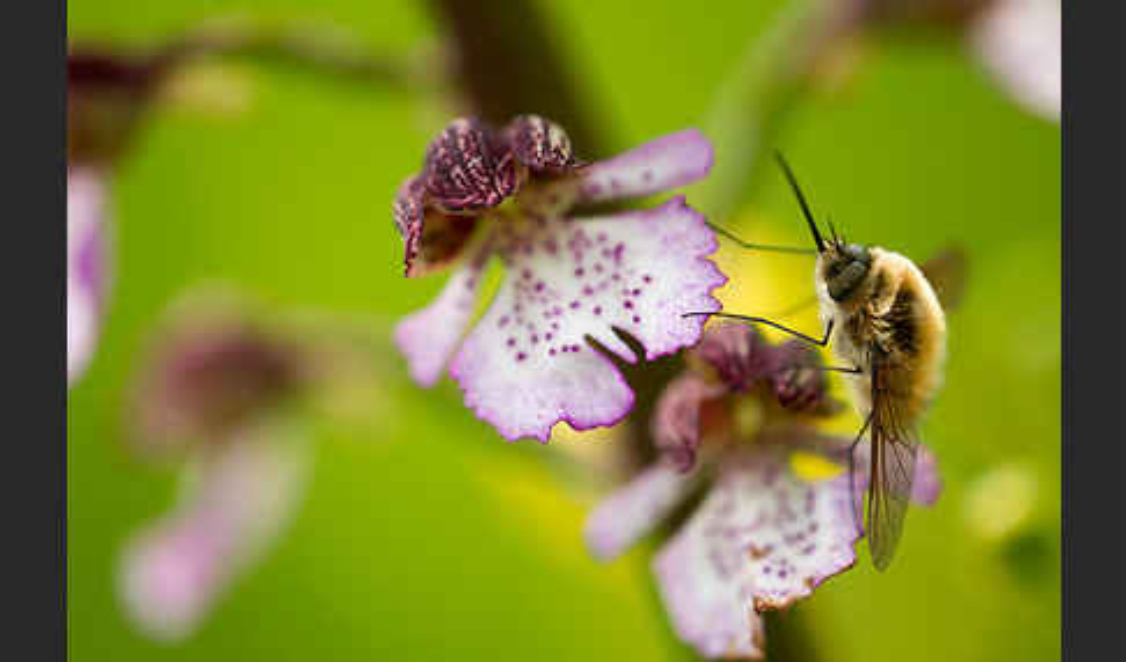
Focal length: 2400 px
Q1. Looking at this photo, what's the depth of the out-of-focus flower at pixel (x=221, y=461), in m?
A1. I'd estimate 0.149 metres.

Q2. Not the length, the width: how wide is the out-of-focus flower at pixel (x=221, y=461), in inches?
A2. Around 0.4 inches across.

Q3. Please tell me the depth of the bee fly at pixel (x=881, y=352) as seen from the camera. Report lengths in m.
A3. The depth is 0.095 metres.

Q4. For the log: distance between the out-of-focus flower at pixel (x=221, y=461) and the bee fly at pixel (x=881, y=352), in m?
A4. The distance is about 0.064 metres.

